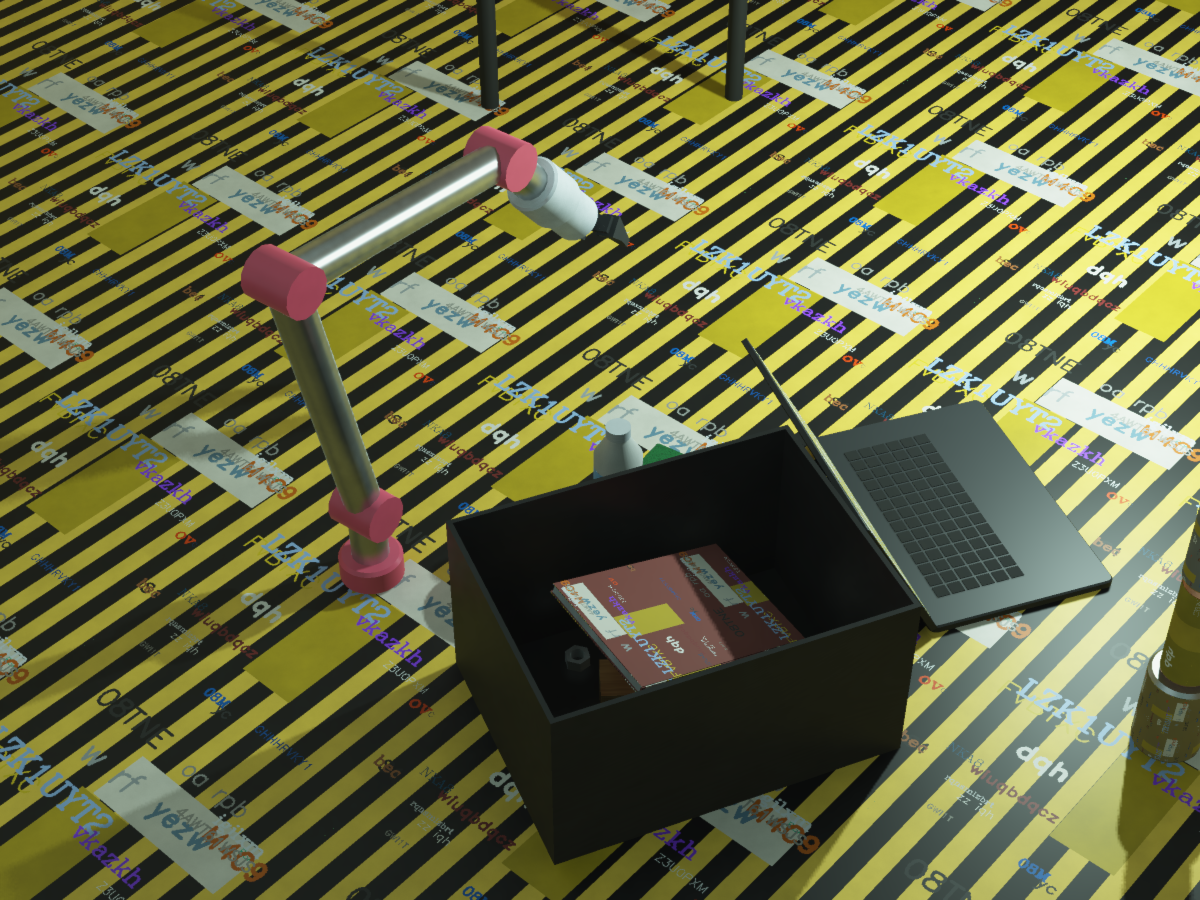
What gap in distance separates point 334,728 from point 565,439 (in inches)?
20.97

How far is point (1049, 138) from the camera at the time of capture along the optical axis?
3.042 m

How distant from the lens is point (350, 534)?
229.5cm

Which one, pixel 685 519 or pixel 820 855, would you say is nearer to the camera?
pixel 820 855

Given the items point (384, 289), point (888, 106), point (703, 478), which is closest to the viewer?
point (703, 478)

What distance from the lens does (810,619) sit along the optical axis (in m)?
2.290

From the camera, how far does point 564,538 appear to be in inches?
85.92

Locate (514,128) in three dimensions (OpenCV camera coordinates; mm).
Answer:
(-131, -491, 3065)

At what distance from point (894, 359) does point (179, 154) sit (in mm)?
1131

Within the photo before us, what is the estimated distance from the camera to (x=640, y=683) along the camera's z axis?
201.6 centimetres

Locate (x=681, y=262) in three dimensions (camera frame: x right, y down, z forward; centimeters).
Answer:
(11.4, -26.3, 280.9)

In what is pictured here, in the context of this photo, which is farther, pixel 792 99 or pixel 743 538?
pixel 792 99

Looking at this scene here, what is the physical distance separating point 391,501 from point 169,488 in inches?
14.00

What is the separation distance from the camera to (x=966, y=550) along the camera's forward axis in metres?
2.363

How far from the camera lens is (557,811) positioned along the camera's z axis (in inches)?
78.23

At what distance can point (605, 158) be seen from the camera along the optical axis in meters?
3.003

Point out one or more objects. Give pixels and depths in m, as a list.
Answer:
- can [1166, 717]: 2.094 m
- nut [577, 653]: 2.247 m

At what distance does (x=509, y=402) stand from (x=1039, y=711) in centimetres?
79.3
